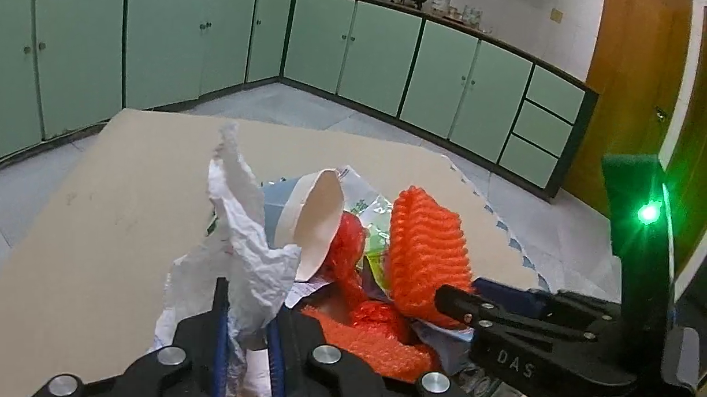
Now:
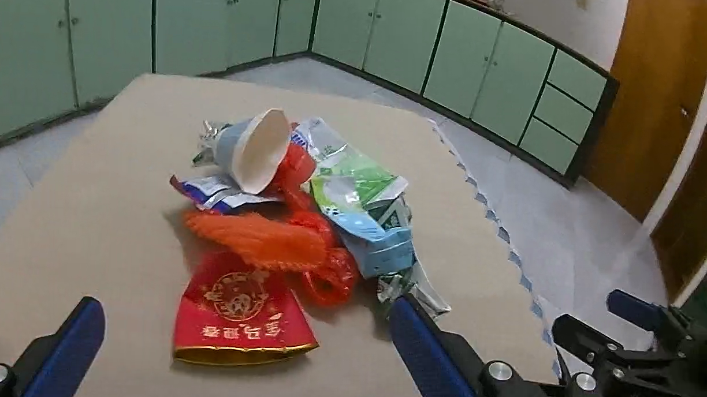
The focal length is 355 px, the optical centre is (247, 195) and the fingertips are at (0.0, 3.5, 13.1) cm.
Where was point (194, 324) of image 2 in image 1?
out of view
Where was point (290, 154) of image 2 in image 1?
[341, 225]
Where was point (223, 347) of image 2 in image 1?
out of view
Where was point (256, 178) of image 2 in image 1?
[304, 259]
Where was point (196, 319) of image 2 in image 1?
out of view
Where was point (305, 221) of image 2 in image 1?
[376, 315]
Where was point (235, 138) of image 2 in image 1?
[277, 209]
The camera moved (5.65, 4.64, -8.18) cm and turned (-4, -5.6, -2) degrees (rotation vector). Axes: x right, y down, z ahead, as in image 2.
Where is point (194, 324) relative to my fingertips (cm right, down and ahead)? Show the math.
In image 1: out of view, so can't triangulate
Depth: about 23.1 cm
Right of the camera: about -3.6 cm
Down from the camera: about 8.8 cm
Offset = (right, down, depth) - fingertips = (-3.6, 8.8, 23.1) - (0.0, 3.5, 13.1) = (-3.6, 5.3, 10.0) cm
Between the fingers? no
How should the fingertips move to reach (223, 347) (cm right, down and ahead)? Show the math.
In image 1: out of view, so can't triangulate
Depth: about 21.3 cm
Right of the camera: about -1.5 cm
Down from the camera: about 9.7 cm
Offset = (right, down, depth) - fingertips = (-1.5, 9.7, 21.3) - (0.0, 3.5, 13.1) = (-1.5, 6.2, 8.2) cm
Between the fingers? no
